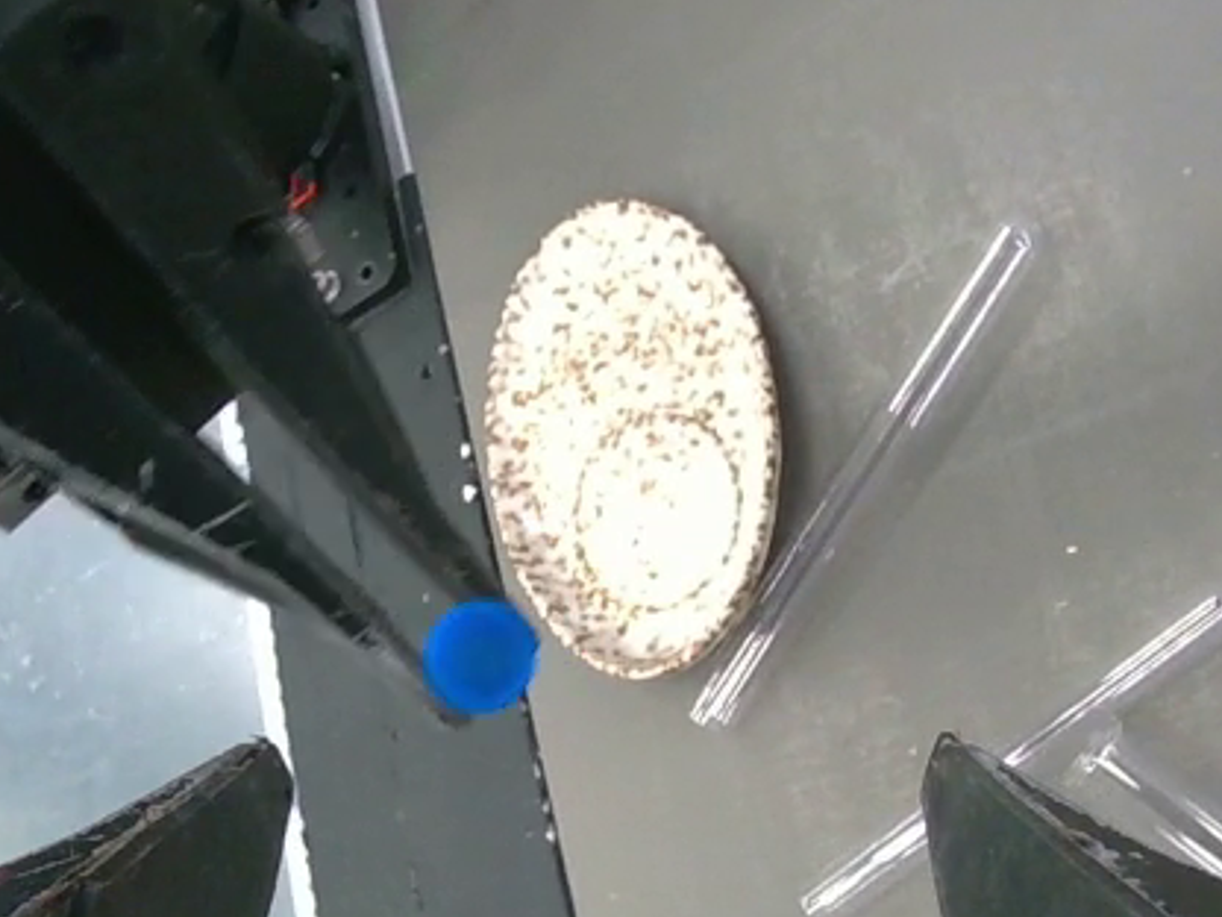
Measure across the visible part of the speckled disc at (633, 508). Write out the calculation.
True size ≈ 16.6 cm
Edge pixels: (633, 204), (633, 677)
Apparent size = 677 − 204 = 473 px
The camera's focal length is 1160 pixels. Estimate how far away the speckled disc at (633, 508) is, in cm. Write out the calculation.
Distance = focal length × true size / apparent size = 1160 × 16.6 / 473 = 40.7 cm
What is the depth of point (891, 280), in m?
0.358
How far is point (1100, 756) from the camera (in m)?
0.312
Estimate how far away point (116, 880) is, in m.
0.098
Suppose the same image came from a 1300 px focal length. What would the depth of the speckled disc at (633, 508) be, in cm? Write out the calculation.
Distance = focal length × true size / apparent size = 1300 × 16.6 / 473 = 45.6 cm
